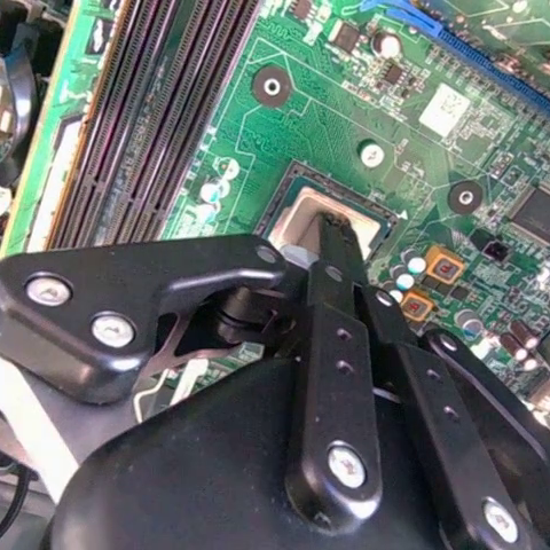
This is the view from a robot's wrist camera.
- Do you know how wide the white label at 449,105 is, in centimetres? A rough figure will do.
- 1 centimetre
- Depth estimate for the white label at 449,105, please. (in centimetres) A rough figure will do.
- 14 centimetres
